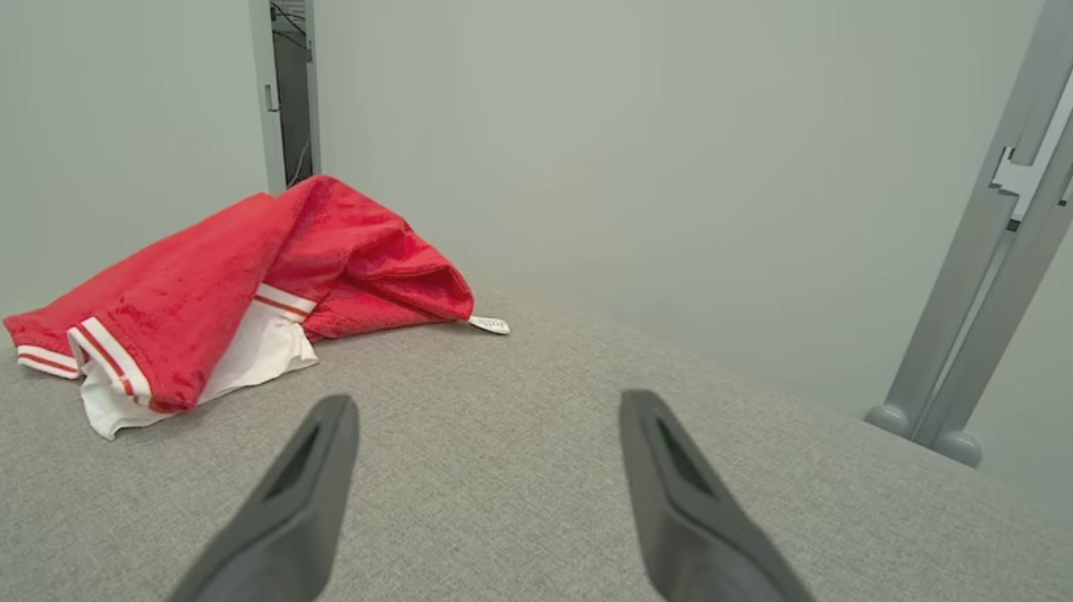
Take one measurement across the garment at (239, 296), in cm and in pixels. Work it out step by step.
Physical span ≈ 27.4 cm
Opposite edges: (31, 367), (418, 237)
Span in the image = √((418 − 31)² + (367 − 237)²) = 408 px
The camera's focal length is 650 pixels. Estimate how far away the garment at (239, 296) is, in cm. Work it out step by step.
Distance = focal length × physical span ÷ span in the image = 650 × 27.4 ÷ 408 = 43.7 cm
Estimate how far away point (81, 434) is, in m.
0.36
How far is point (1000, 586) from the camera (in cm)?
28.0
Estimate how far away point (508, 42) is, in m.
0.86
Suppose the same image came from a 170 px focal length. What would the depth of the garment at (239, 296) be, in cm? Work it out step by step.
Distance = focal length × physical span ÷ span in the image = 170 × 27.4 ÷ 408 = 11.4 cm
